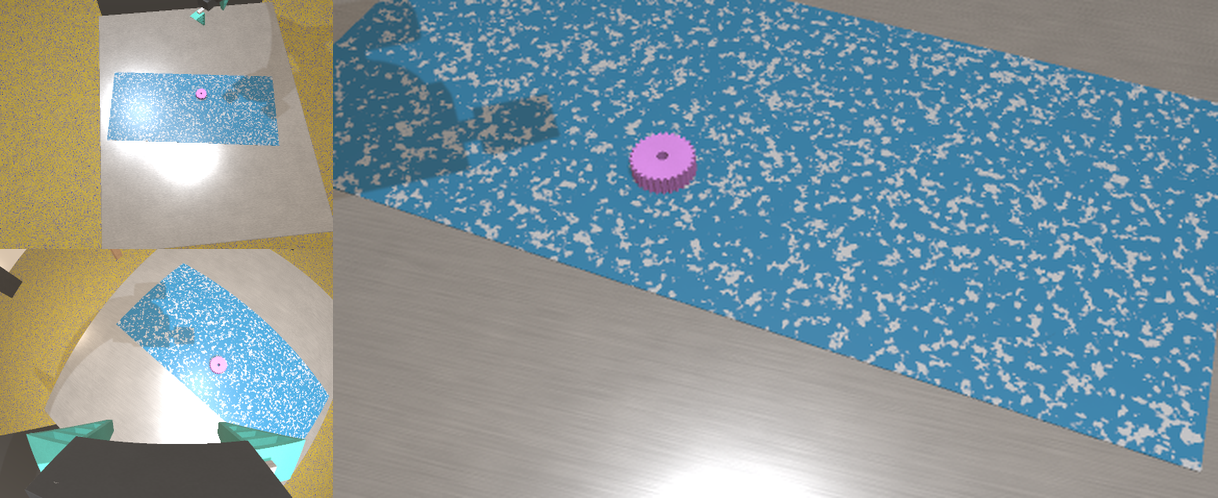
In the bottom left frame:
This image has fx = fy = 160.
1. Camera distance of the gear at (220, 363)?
Approximately 36.3 cm.
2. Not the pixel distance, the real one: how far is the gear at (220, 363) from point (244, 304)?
Approximately 18.7 cm.
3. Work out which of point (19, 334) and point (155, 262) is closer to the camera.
Point (155, 262).
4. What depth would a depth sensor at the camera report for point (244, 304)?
Approximately 38.5 cm.
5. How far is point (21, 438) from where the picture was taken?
Approximately 34.4 cm.
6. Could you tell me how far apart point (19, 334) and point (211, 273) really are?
Approximately 236.4 cm.
